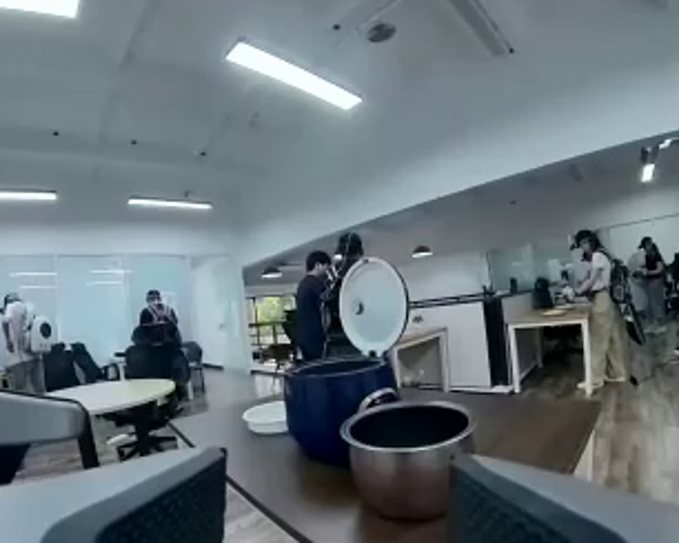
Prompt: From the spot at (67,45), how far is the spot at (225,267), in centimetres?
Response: It comes to 468.6 centimetres.

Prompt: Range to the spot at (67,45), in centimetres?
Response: Its depth is about 227.2 centimetres.

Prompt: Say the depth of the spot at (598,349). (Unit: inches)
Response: It's 104.5 inches away.

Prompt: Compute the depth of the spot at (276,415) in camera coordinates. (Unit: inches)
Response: About 42.3 inches.

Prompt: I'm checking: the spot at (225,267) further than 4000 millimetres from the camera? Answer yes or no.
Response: Yes.

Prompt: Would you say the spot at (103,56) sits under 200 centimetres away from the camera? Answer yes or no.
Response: No.

